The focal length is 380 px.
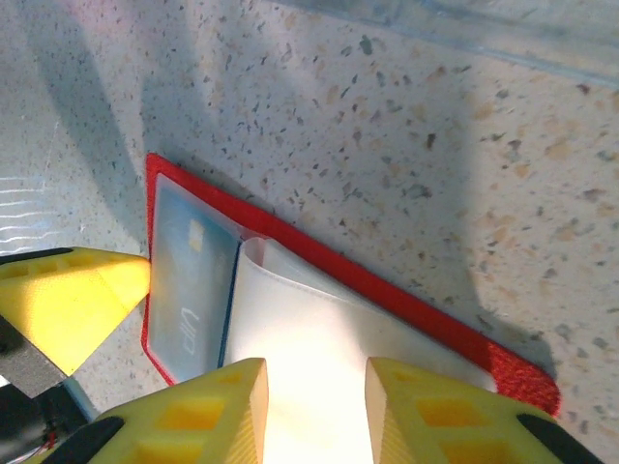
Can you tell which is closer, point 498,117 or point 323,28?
point 498,117

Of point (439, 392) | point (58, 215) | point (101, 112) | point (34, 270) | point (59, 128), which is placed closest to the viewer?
point (439, 392)

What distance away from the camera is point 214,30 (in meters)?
0.129

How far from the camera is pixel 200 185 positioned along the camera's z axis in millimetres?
144

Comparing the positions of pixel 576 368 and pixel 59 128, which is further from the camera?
pixel 59 128

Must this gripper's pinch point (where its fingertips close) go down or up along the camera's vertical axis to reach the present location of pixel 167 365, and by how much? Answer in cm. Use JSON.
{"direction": "down", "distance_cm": 2.7}

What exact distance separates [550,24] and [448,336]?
0.068 meters

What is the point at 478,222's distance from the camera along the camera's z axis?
83 mm

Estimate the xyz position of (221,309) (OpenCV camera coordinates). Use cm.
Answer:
(-3.3, 2.7, 14.0)

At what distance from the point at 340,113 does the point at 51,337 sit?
0.152 m

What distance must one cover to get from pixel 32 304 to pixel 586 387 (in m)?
0.182

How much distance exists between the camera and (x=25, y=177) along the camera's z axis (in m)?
0.308

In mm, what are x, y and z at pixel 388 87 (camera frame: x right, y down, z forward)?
(19, -36, 91)

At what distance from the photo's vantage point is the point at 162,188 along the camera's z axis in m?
0.157

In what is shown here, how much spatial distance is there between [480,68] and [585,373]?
6.5cm

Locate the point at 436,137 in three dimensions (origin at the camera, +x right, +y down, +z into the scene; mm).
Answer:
(29, -22, 86)

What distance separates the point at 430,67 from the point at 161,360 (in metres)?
0.170

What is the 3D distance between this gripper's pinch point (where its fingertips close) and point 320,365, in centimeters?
1.9

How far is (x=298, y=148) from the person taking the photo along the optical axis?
0.371 ft

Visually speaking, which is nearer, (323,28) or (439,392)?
(439,392)

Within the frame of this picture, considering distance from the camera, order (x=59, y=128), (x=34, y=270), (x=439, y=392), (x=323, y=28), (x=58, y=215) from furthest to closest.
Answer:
(x=58, y=215) → (x=59, y=128) → (x=34, y=270) → (x=323, y=28) → (x=439, y=392)

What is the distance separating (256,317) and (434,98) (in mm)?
83

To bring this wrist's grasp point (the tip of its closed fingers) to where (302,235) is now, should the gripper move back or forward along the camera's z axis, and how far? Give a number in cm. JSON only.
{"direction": "forward", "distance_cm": 2.3}

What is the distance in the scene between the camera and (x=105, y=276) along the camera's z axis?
163mm

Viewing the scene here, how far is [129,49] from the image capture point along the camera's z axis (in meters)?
0.168

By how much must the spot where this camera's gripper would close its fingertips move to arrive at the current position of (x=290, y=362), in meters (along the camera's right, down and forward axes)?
(-0.008, 0.005, 0.025)

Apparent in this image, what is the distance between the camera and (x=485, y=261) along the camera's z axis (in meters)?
0.083
